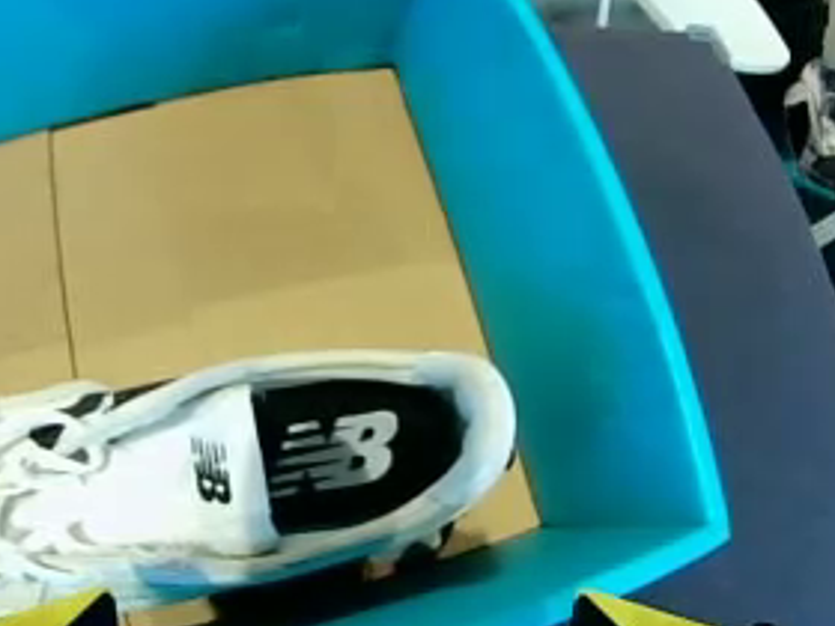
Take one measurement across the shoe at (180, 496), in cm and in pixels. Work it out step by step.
Actual size ≈ 6.9 cm
Edges: (169, 382), (191, 596)
Apparent size = √((191 - 169)² + (596 - 382)²) = 215 px
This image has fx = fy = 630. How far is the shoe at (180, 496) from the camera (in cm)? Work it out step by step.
Depth = focal length × actual size / apparent size = 630 × 6.9 / 215 = 20.2 cm
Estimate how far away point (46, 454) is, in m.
0.197
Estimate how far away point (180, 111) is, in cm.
33.1
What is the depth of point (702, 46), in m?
0.426
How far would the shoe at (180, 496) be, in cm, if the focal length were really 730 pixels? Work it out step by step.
Depth = focal length × actual size / apparent size = 730 × 6.9 / 215 = 23.4 cm
